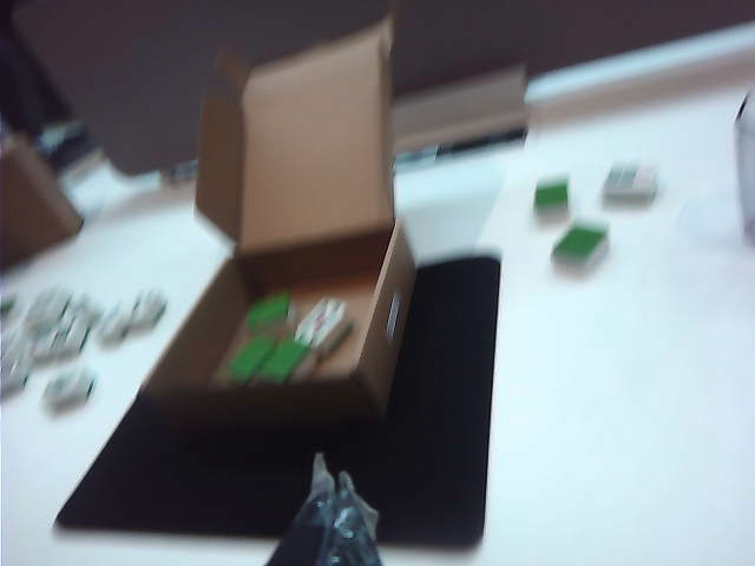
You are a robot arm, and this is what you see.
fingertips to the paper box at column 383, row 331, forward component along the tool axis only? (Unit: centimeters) 28.7 centimeters
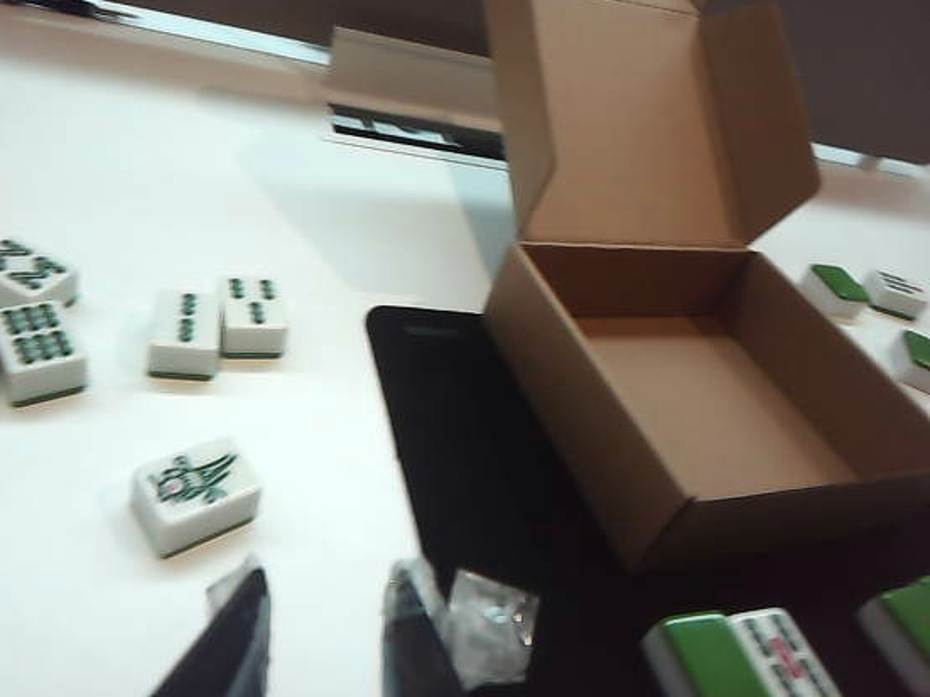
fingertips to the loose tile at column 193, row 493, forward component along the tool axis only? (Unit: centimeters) 16.5 centimeters
